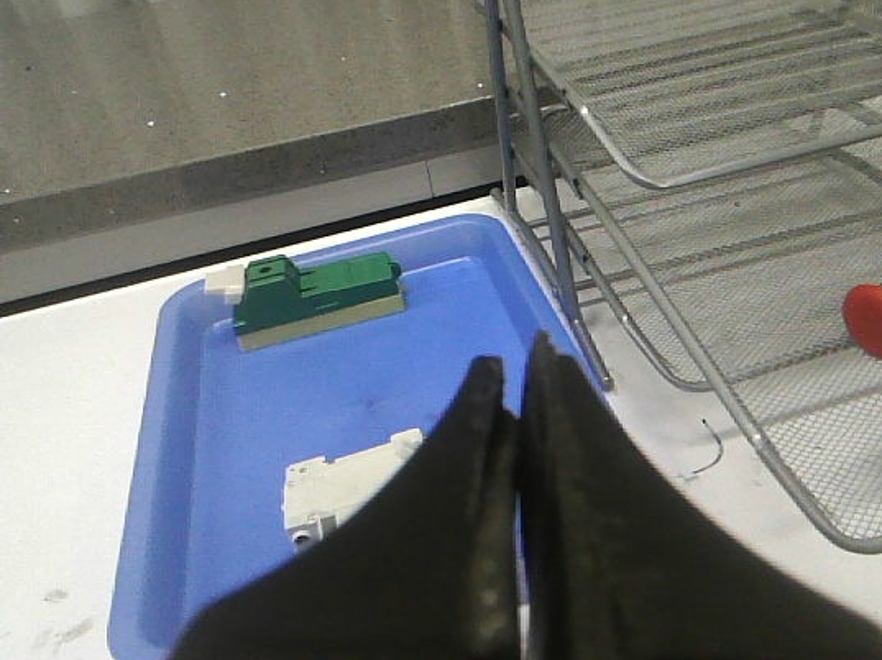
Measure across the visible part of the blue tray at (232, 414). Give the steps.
True span ≈ 30.4 cm
Opposite edges: (130, 501), (510, 236)
Span in the image = √((510 - 130)² + (501 - 236)²) = 463 px
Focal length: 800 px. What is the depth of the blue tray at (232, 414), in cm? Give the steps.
Distance = focal length · true span / span in the image = 800 · 30.4 / 463 = 52.5 cm
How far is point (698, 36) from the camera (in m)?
0.588
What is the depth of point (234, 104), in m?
0.760
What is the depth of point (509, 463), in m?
0.101
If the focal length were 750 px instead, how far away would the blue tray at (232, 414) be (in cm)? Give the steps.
Distance = focal length · true span / span in the image = 750 · 30.4 / 463 = 49.2 cm
